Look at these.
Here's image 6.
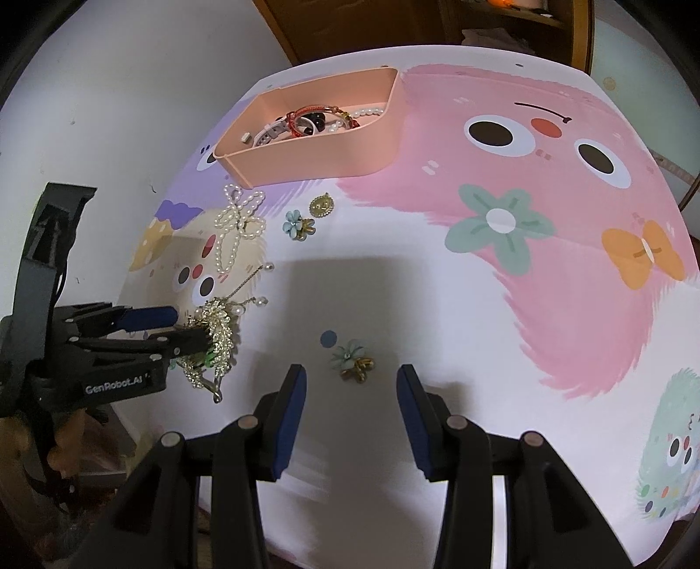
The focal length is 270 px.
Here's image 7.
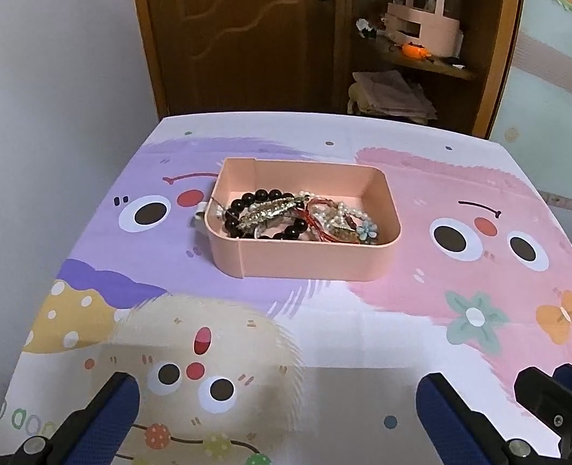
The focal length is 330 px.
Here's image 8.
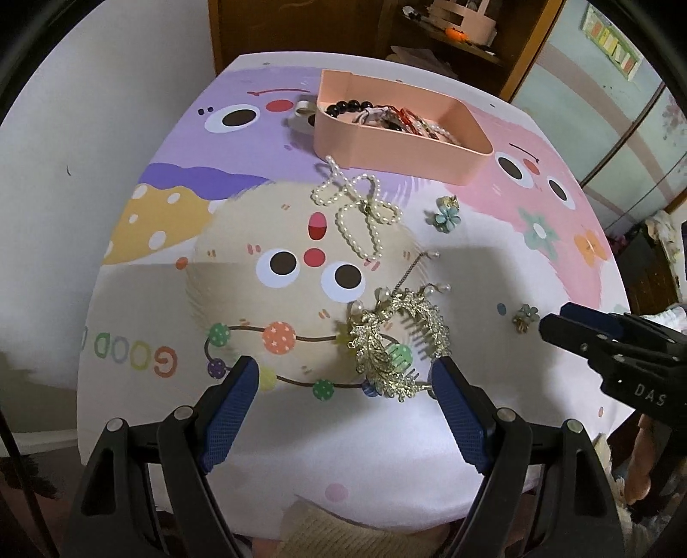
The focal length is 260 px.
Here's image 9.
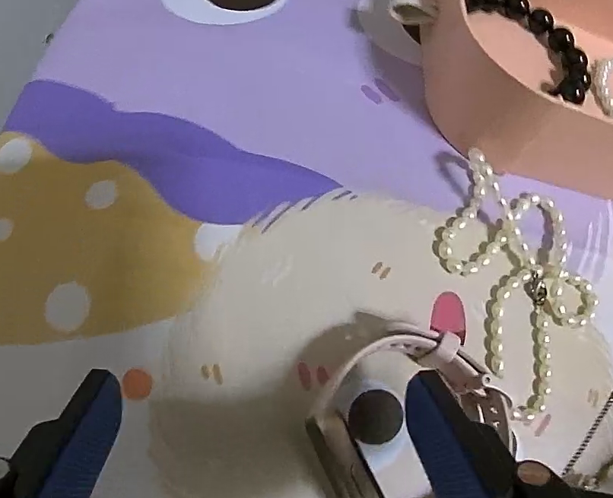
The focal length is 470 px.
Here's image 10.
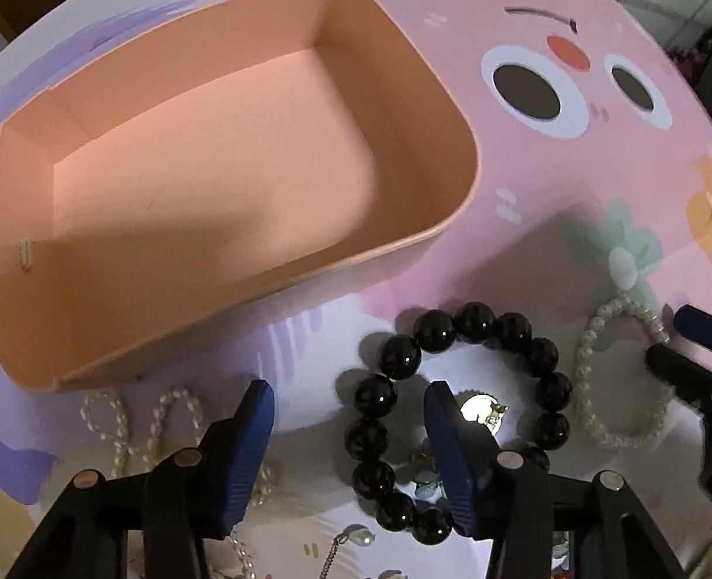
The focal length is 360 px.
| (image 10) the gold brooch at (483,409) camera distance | 123 millimeters |
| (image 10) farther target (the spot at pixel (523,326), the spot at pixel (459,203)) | the spot at pixel (523,326) |
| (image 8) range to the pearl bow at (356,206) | 202 millimeters |
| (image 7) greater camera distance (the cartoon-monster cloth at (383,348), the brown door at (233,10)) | the brown door |
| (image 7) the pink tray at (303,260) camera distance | 281 millimeters |
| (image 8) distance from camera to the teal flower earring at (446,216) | 199 millimeters |
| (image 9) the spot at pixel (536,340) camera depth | 157 millimeters |
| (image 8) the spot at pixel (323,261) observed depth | 181 millimeters |
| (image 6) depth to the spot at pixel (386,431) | 131 millimeters |
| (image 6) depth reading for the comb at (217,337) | 183 millimeters |
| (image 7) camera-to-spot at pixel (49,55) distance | 690 millimeters |
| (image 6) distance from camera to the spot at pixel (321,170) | 200 millimeters |
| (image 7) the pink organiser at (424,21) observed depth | 785 millimeters |
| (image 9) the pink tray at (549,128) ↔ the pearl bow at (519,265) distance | 53 millimeters |
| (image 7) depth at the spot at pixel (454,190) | 415 millimeters |
